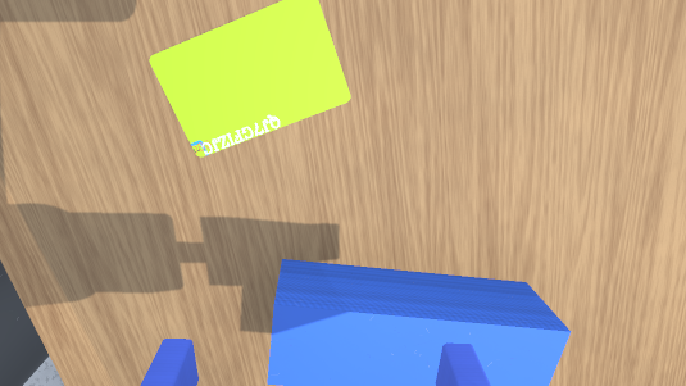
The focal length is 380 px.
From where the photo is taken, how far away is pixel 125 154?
0.19 meters

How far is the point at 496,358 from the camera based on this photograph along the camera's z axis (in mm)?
197

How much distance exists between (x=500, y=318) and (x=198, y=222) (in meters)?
0.17

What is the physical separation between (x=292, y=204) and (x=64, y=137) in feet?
0.40

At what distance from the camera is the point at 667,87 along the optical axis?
0.20m

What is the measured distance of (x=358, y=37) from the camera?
17.8cm

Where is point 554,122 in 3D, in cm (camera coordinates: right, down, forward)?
(10.8, -3.6, 19.9)

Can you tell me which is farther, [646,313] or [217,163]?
[646,313]

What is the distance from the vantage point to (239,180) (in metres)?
0.20

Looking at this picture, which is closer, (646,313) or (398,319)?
(398,319)

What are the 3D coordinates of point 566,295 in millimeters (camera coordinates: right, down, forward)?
(135, 62, 238)

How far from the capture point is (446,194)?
0.687 feet

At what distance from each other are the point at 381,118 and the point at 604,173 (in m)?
0.12

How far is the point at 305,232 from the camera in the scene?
8.37 inches

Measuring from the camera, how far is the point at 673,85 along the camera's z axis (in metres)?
0.20

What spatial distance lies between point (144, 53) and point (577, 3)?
205 millimetres
